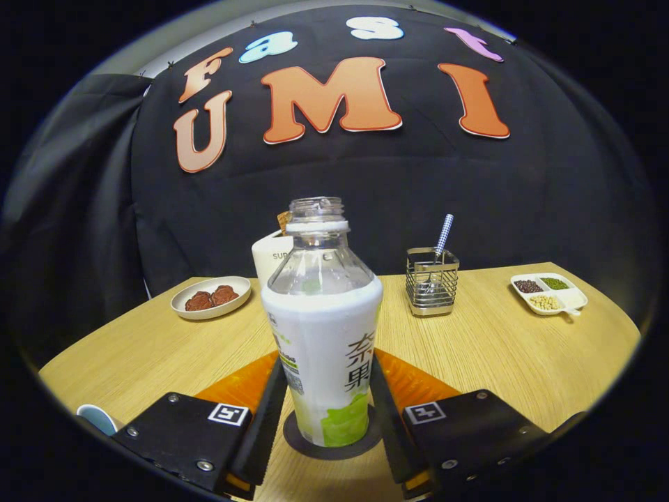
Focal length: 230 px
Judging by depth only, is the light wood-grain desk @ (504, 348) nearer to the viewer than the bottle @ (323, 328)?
no

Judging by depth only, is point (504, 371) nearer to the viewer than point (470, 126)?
yes

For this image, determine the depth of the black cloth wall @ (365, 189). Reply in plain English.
The depth is 0.473 meters.

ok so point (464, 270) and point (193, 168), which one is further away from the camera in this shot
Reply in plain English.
It's point (193, 168).

